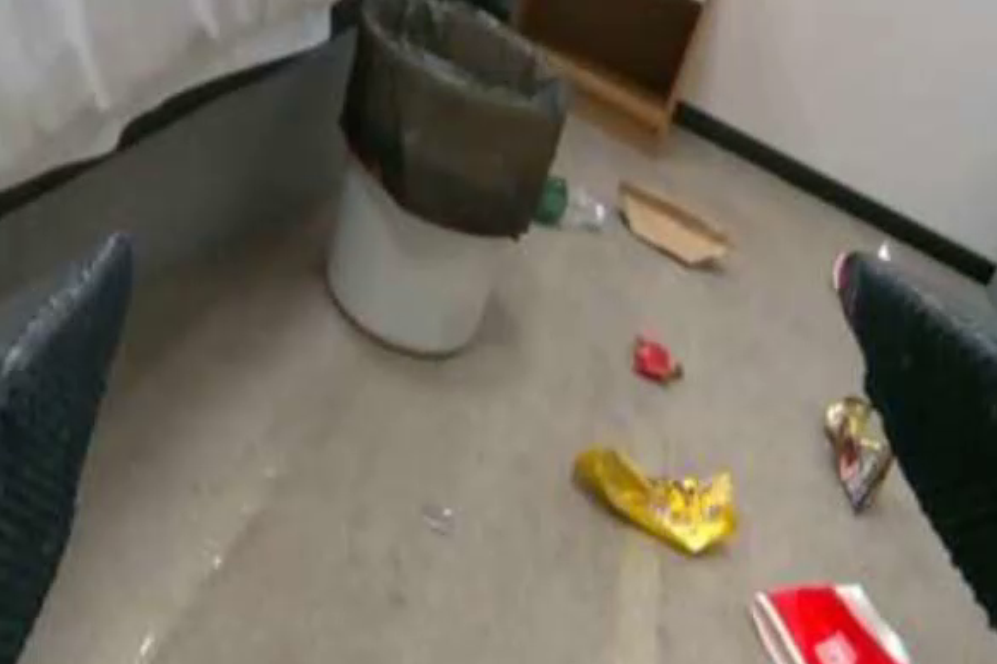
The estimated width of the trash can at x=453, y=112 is 20.7 cm.
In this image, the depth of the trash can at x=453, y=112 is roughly 84.0 cm.
